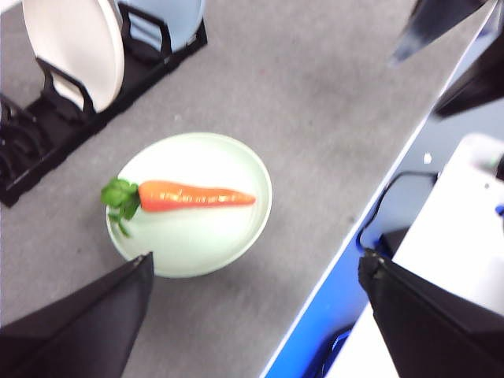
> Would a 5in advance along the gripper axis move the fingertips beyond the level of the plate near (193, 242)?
nope
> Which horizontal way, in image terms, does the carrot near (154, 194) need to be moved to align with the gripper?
right
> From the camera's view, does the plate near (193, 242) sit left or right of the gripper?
left
